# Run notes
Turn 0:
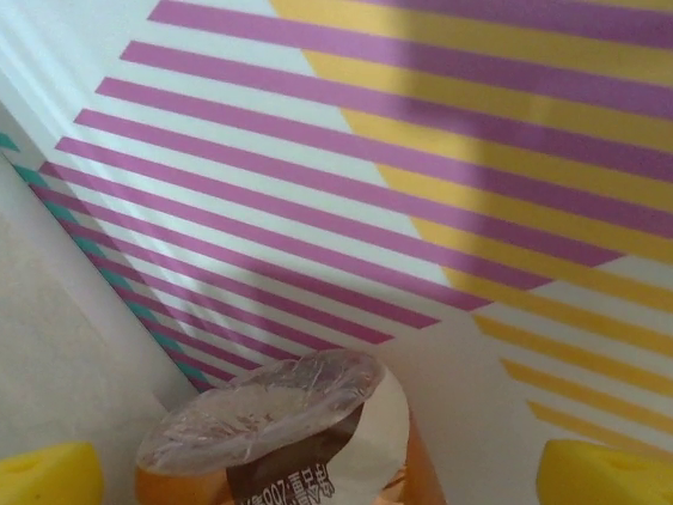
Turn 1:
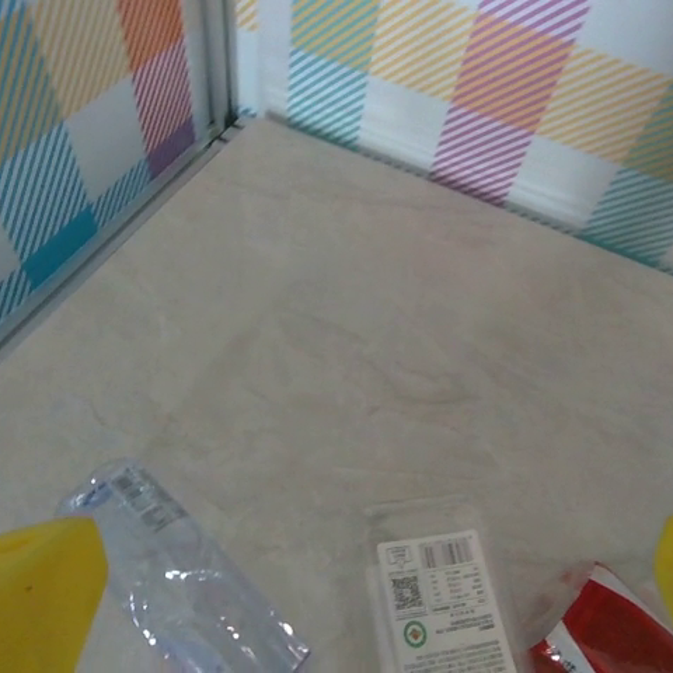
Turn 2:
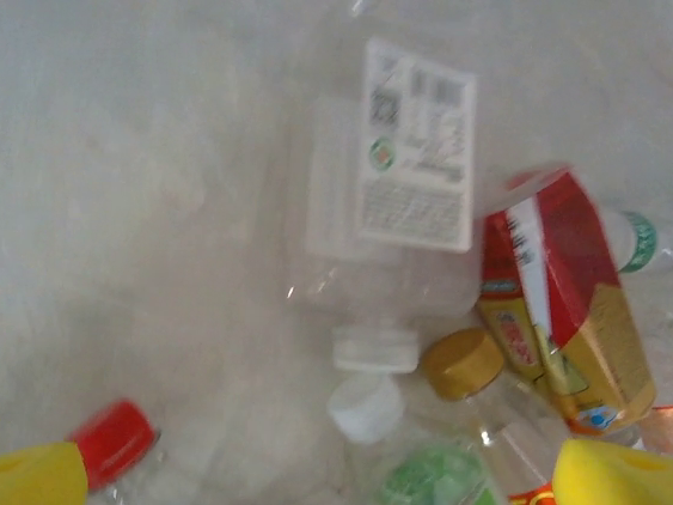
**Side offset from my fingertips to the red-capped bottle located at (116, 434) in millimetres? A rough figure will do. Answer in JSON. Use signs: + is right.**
{"right_mm": -69}

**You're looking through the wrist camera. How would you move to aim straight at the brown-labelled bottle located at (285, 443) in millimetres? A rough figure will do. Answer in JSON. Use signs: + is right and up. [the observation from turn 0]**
{"right_mm": -6, "up_mm": 14}

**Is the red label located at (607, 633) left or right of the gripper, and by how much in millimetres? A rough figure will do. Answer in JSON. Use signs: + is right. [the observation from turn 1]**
{"right_mm": 121}

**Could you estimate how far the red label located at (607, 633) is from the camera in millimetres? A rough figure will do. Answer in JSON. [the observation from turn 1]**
{"result_mm": 283}

